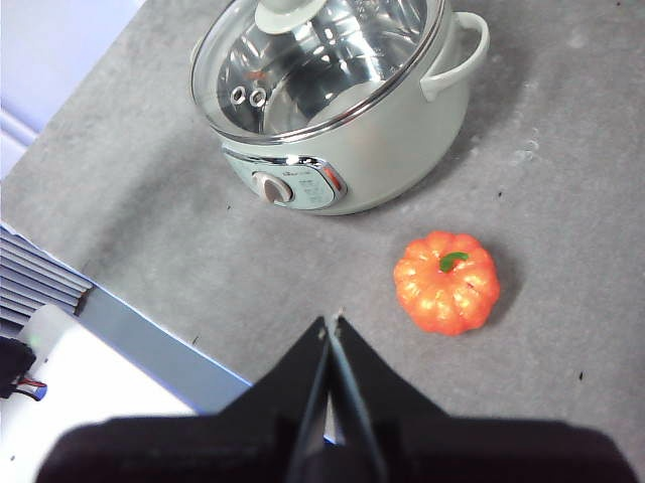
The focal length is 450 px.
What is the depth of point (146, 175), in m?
0.62
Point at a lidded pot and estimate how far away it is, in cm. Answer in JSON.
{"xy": [344, 151], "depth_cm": 36.0}
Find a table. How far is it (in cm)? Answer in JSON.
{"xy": [564, 130], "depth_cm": 41.6}
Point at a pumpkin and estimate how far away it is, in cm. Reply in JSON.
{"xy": [446, 283], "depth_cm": 34.0}
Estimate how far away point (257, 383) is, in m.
0.09
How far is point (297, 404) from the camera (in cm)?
8.2
